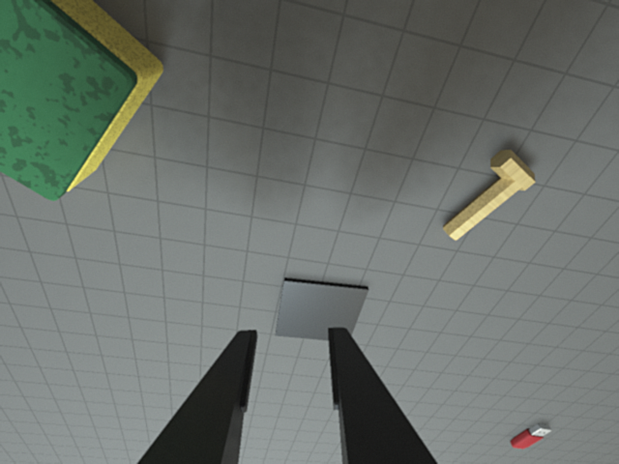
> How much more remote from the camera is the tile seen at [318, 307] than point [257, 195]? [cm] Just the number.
4.0
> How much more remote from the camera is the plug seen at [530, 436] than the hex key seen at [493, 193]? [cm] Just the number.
14.2
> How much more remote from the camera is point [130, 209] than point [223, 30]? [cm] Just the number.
3.9
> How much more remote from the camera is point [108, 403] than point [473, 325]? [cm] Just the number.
4.6
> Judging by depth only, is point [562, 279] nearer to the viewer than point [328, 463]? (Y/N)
Y
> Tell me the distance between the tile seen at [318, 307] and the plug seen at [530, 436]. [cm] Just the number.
25.4
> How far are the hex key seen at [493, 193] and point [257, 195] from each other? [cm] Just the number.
10.5
